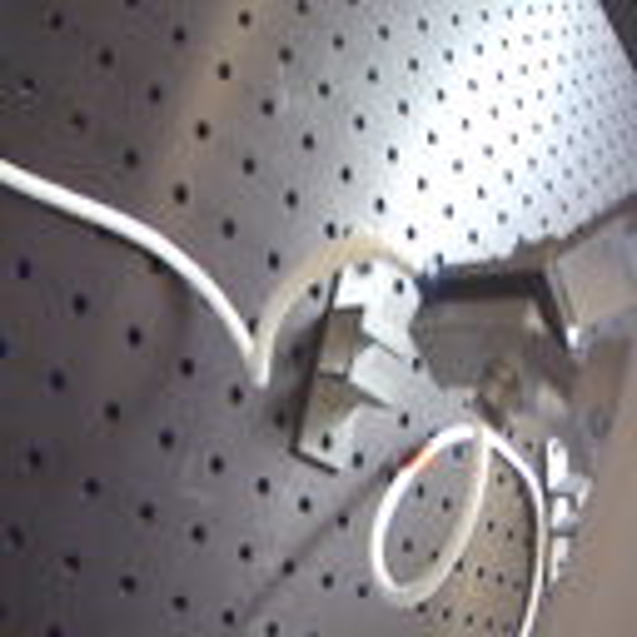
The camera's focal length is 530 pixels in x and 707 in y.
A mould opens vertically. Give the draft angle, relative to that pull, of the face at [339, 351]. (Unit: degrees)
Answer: 82°.
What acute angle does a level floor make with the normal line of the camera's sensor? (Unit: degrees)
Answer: 56°.
